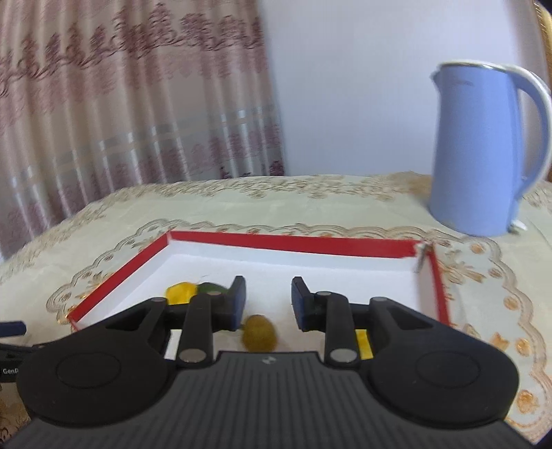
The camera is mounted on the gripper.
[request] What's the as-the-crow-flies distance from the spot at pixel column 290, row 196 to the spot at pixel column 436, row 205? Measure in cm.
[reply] 26.1
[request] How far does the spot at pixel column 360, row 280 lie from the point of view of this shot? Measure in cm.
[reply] 23.6
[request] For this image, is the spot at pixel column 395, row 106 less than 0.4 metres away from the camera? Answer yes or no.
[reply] No.
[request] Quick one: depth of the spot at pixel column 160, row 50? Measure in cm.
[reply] 81.4
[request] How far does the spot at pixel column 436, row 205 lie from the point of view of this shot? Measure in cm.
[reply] 32.1
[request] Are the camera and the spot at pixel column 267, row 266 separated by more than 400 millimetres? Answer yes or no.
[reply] No.
